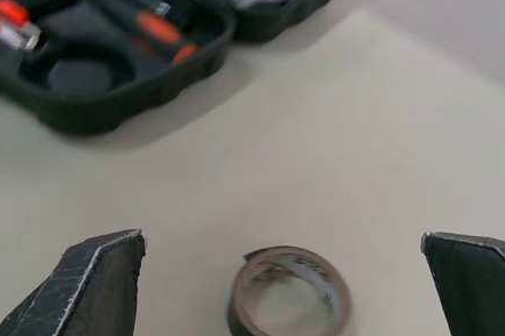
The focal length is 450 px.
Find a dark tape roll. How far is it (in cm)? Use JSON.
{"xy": [274, 263], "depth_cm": 20.4}
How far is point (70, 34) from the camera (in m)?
0.26
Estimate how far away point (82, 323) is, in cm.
6.4
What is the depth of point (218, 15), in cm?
29.3
